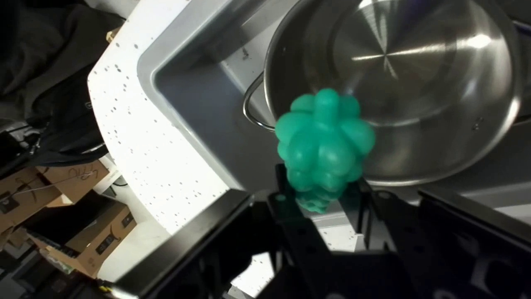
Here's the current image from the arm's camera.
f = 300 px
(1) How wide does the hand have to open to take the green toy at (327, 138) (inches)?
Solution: about 1.6 in
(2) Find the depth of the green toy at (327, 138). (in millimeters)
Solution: about 135 mm
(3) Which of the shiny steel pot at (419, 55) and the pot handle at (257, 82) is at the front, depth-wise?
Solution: the shiny steel pot
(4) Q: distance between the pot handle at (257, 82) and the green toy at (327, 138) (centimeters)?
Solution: about 14.3 cm
